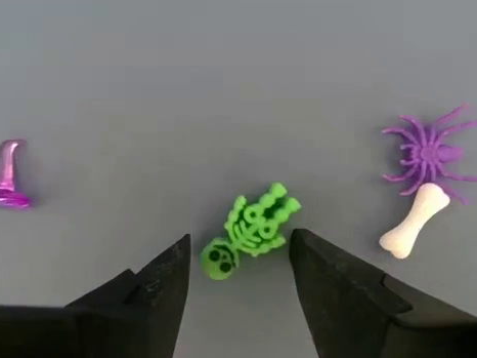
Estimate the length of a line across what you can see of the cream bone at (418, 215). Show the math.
Actual size: about 2.5 cm
Opposite edges: (390, 251), (440, 188)
Size in pixels = sqrt((440 - 390)^2 + (251 - 188)^2) = 80 px
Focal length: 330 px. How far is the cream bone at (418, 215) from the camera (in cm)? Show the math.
Distance from the camera = focal length * actual size / size in pixels = 330 * 2.5 / 80 = 10.3 cm
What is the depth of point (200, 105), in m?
0.108
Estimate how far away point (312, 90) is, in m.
0.106
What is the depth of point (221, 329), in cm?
11.0
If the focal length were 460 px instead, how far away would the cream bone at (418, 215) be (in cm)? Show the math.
Distance from the camera = focal length * actual size / size in pixels = 460 * 2.5 / 80 = 14.4 cm
